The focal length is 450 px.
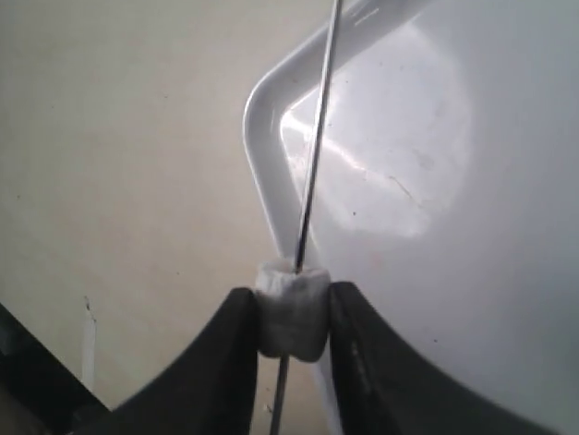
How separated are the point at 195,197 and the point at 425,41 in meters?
0.161

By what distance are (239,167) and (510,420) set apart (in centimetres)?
20.2

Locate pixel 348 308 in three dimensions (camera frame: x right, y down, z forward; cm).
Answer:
(1.3, 2.0, 10.1)

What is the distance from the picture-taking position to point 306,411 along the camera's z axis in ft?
0.755

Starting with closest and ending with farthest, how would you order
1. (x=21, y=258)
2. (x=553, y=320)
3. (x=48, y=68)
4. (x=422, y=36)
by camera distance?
1. (x=553, y=320)
2. (x=422, y=36)
3. (x=48, y=68)
4. (x=21, y=258)

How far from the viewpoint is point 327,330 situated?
4.44 inches

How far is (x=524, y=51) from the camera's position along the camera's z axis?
0.150 m

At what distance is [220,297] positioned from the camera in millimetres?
268

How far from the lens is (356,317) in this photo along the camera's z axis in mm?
97

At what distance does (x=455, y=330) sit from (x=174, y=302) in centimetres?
18.6

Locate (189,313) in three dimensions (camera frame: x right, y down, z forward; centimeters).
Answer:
(-6.2, 6.0, 28.9)

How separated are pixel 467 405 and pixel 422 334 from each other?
12.1 centimetres

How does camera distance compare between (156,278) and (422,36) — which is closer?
(422,36)

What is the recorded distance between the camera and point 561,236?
147 mm

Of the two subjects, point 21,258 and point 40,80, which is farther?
point 21,258

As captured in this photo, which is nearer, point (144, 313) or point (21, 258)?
point (144, 313)

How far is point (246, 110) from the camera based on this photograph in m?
0.228

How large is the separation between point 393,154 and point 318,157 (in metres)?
0.037

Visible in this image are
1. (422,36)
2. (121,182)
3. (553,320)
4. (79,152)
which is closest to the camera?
(553,320)

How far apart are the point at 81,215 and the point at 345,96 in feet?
0.896

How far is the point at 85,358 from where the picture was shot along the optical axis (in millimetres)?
390

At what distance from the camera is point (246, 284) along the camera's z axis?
252 mm

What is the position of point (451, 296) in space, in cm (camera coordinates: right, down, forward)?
(6.1, 2.9, 17.3)
